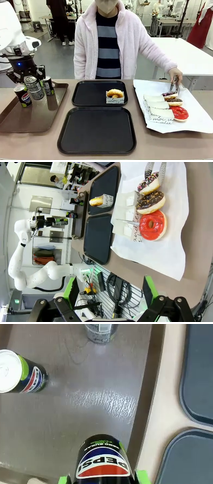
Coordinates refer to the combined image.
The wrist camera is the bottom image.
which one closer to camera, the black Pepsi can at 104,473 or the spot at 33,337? The black Pepsi can at 104,473 is nearer the lens.
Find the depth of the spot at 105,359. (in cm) About 32.8 cm.
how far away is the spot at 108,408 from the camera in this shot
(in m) 0.334 m, roughly.
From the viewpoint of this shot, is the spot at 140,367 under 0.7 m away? Yes
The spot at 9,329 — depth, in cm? I'd say 31.1 cm.
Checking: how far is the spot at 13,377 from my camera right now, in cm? 20.8 cm from the camera.
